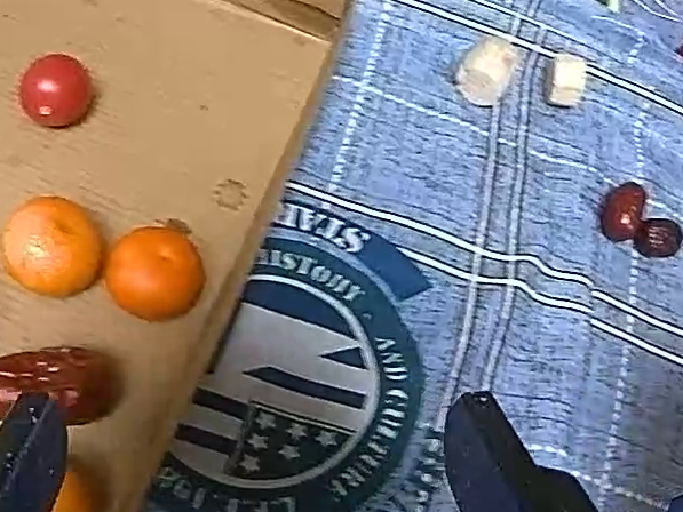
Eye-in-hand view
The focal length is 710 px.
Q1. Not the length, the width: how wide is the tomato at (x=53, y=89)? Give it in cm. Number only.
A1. 3.1

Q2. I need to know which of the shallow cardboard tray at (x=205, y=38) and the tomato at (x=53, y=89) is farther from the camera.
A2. shallow cardboard tray

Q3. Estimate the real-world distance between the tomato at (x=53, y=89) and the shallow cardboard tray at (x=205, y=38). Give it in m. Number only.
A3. 0.092

